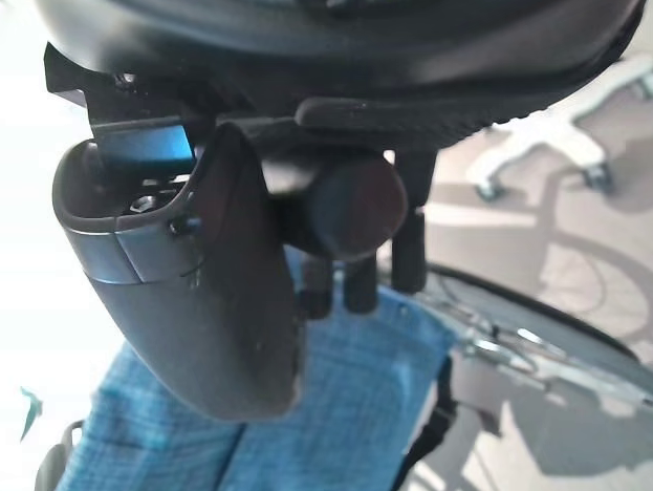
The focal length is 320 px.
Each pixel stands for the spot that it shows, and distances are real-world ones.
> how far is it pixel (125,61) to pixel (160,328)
4.7 cm
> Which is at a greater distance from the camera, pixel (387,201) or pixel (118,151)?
Pixel (387,201)
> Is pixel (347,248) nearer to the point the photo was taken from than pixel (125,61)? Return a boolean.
False
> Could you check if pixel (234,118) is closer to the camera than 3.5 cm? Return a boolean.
False
